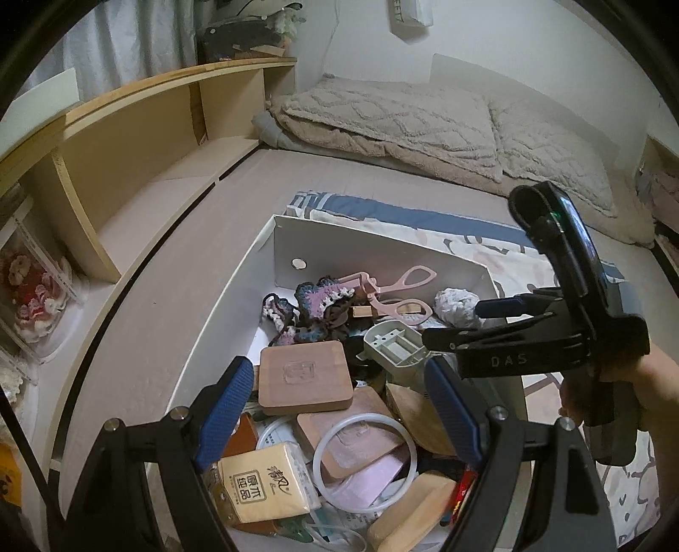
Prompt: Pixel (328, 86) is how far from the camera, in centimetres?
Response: 69 cm.

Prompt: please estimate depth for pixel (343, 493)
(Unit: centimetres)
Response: 15 cm.

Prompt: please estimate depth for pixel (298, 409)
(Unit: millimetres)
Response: 182 mm.

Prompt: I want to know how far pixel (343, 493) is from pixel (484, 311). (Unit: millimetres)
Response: 209 mm.

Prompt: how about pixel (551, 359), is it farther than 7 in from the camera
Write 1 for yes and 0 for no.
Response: 0

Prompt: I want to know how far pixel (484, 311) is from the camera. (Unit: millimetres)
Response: 232 mm.

